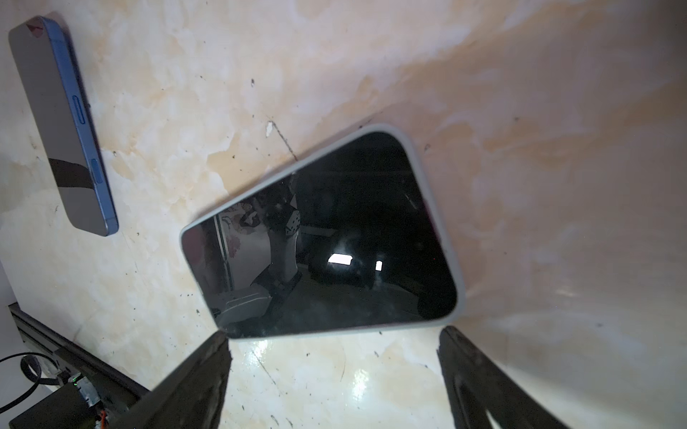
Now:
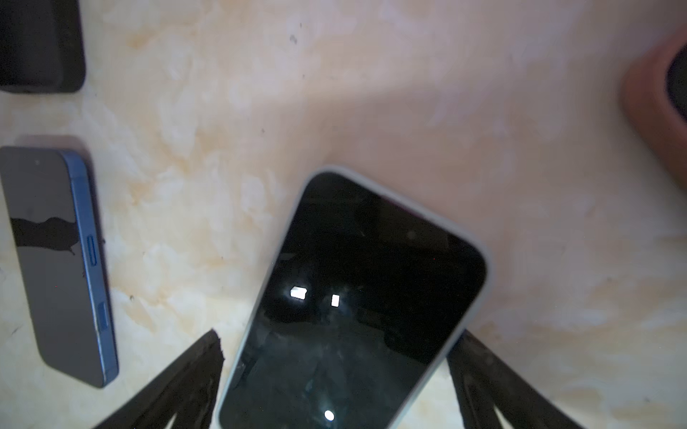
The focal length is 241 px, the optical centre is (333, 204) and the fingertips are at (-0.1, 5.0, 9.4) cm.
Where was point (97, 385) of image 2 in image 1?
[103, 234]
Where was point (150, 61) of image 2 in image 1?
out of view
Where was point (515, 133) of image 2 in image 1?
out of view
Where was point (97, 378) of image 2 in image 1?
[102, 227]
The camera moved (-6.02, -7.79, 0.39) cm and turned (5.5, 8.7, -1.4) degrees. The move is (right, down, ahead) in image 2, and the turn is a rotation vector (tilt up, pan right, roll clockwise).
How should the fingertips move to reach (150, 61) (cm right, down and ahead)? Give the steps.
Same point in image 1: out of view, so can't triangulate
Estimated depth ≈ 11.9 cm
Right of the camera ≈ -9.1 cm
Down from the camera ≈ -6.6 cm
Offset = (right, down, depth) − fingertips = (-9.1, -6.6, 11.9) − (-0.1, 5.0, 9.4) = (-9.0, -11.6, 2.5) cm
Between the fingers? no
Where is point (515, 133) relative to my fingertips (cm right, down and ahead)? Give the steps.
Same point in image 1: out of view, so can't triangulate
Estimated depth ≈ 8.1 cm
Right of the camera ≈ 6.2 cm
Down from the camera ≈ -2.2 cm
Offset = (right, down, depth) − fingertips = (6.2, -2.2, 8.1) − (-0.1, 5.0, 9.4) = (6.3, -7.2, -1.3) cm
Between the fingers? no
